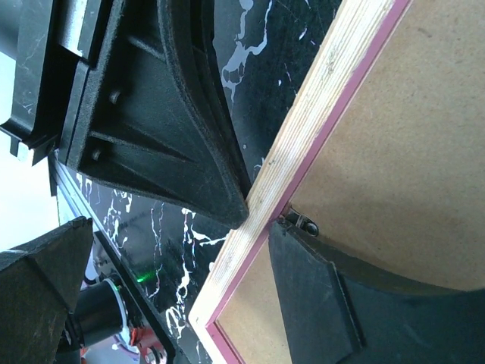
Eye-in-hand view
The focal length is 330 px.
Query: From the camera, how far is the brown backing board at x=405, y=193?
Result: 104 millimetres
